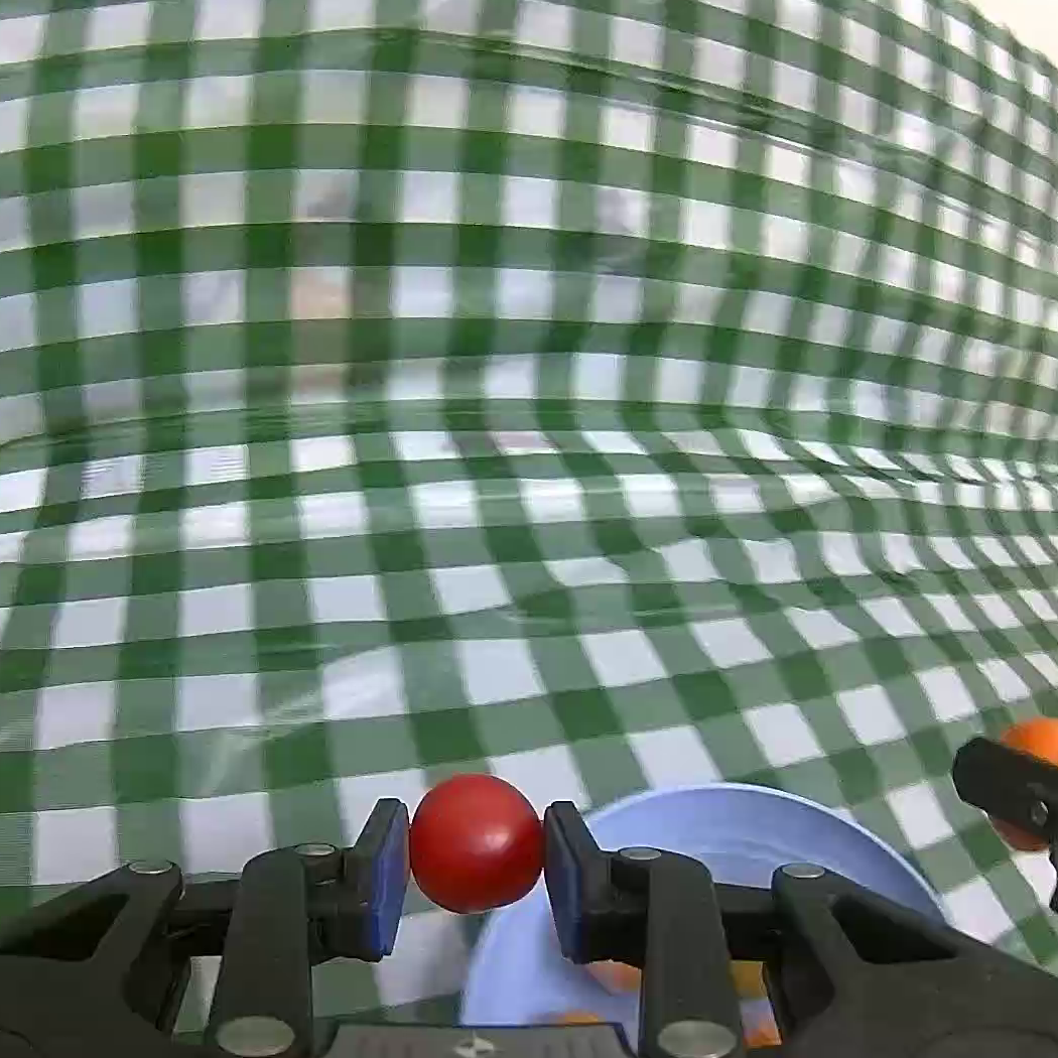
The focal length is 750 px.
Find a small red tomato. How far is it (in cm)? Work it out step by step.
Pixel: (477, 844)
Edges: (476, 774), (476, 913)
Size in the image = 913 - 774 = 139 px
Physical size ≈ 2.9 cm
Depth = focal length · physical size / size in the image = 750 · 2.9 / 139 = 15.6 cm
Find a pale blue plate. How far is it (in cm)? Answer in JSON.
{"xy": [744, 832], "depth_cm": 27.7}
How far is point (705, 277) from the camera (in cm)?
45.0
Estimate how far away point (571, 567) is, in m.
0.392
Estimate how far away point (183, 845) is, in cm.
25.7
